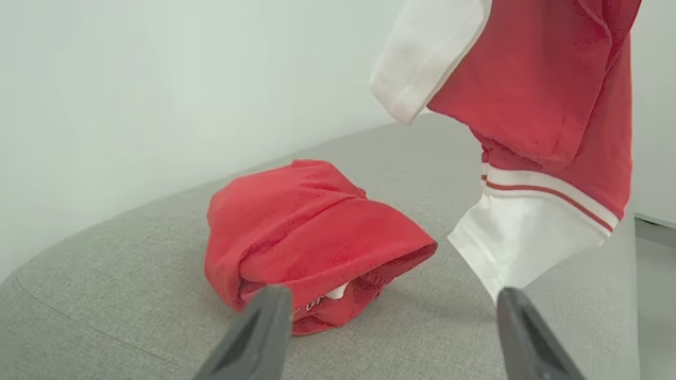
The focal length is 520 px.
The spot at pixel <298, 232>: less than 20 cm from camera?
No.
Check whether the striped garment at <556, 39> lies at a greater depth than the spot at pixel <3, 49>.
No.
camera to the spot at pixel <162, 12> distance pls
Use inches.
Its depth is about 23.6 in.
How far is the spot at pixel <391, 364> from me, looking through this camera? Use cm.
The spot at pixel <391, 364> sits about 35.2 cm away.
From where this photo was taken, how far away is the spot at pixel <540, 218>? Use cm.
The camera is 34.3 cm from the spot at pixel <540, 218>.
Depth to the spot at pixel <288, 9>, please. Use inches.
Around 31.0 in.
